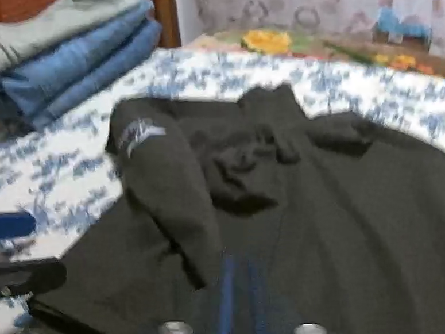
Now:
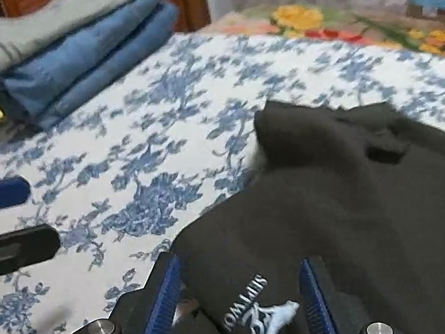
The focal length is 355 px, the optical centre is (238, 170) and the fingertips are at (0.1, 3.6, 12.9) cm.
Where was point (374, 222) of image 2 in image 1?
[341, 214]
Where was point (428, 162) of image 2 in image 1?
[391, 156]
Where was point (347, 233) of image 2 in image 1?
[316, 227]
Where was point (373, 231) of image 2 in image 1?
[340, 223]
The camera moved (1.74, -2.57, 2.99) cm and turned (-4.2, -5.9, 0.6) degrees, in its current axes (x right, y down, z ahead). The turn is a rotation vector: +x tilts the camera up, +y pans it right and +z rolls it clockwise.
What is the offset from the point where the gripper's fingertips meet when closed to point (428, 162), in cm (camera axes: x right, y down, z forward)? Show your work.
Match in image 1: (391, 156)
Lens distortion: noticeable, but triangulation still works here
With the camera's turn undone = (391, 156) rotated by (4.2, 5.9, -0.6) degrees = (437, 126)
Disparity in y = 126 - 162 = -36 px
Pixels from centre = 126 - 170 = -44 px
Depth = (focal length * move down - pixels from centre * move ahead) / disparity = (355 * (-2.57) - (-44) * 2.99) / (-36) = (-912.35 - (-131.56)) / (-36) = -780.79 / (-36) = 21.7 cm
Right of the camera ~ 13.0 cm
Down from the camera ~ -0.5 cm
Offset = (right, down, depth) - fingertips = (13.0, -0.5, 21.7) - (0.1, 3.6, 12.9) = (12.9, -4.1, 8.8) cm
Between the fingers? no
